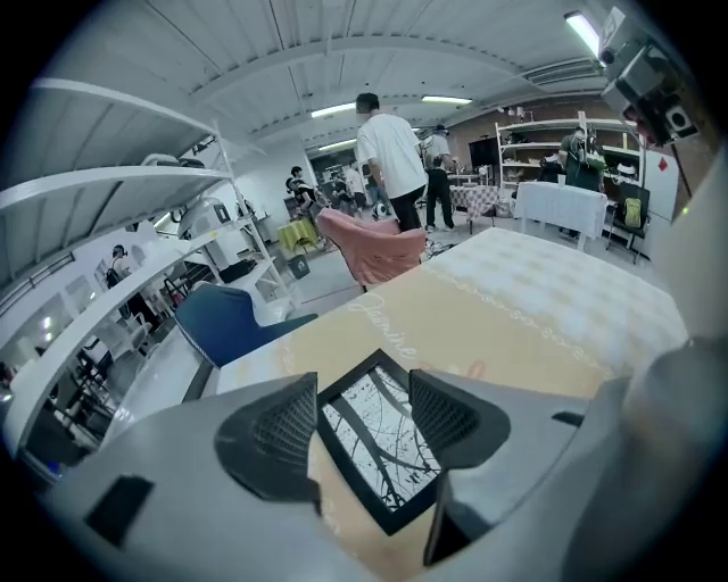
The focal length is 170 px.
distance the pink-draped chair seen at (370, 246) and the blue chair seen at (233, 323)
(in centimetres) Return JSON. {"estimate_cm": 83.7}
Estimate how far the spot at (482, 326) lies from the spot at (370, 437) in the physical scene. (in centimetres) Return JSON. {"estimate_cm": 19.2}
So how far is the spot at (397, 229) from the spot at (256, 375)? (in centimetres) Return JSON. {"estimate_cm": 147.3}
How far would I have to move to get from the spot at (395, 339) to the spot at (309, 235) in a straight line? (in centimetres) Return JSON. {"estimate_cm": 259.1}
